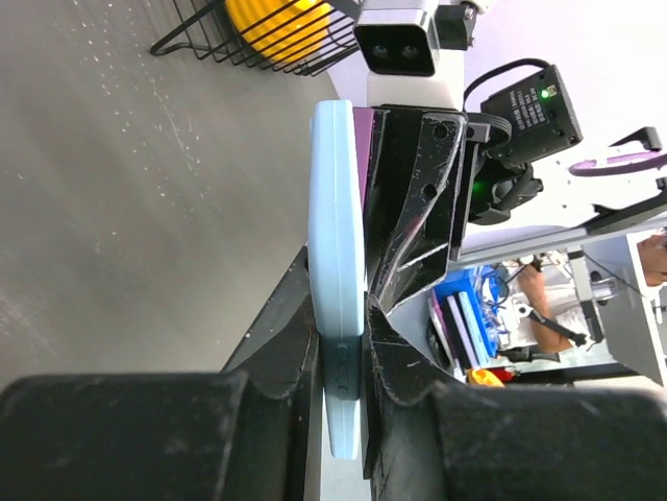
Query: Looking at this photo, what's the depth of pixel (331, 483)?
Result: 40.4 cm.
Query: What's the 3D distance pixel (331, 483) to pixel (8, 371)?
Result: 31.0 cm.
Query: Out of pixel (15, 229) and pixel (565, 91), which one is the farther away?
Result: Pixel (565, 91).
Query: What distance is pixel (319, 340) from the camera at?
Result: 10.4 cm.
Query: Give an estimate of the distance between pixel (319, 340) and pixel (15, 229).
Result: 20.5 cm.
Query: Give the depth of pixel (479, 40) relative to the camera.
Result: 60.3 cm.
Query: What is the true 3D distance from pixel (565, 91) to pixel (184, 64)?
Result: 31.2 cm.
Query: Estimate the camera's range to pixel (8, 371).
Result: 19.8 cm.
